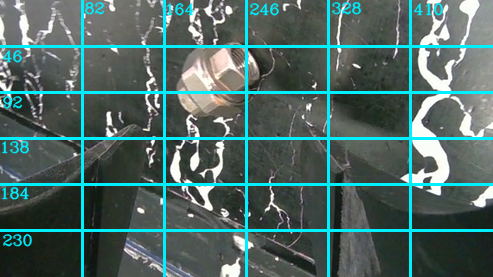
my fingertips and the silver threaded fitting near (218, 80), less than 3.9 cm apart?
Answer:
No.
